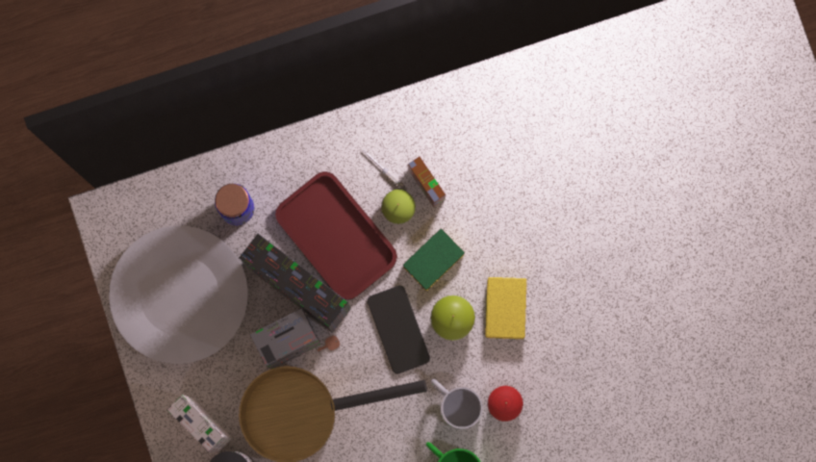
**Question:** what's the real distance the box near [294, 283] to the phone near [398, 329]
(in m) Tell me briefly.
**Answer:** I'd say 0.26 metres.

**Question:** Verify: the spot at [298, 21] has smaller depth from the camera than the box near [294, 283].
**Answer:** No.

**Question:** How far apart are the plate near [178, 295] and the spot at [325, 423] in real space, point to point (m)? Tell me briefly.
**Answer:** Approximately 0.36 metres.

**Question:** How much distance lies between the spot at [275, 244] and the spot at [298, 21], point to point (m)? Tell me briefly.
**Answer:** About 1.03 metres apart.

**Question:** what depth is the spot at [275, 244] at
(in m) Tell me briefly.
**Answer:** Maybe 3.88 metres.

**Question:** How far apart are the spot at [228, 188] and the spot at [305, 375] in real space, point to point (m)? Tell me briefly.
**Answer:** Best guess: 0.37 metres.

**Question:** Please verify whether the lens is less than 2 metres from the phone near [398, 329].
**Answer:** No.

